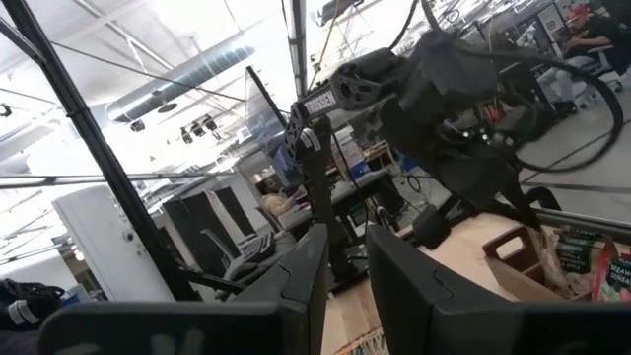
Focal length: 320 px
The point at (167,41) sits 133.3 in from the camera.
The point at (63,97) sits 27.8 in from the camera.
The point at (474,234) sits 26.3 in from the camera.
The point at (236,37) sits 140.8 in from the camera.
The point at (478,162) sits 12.0 in from the camera.
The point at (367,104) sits 14.1 in from the camera.
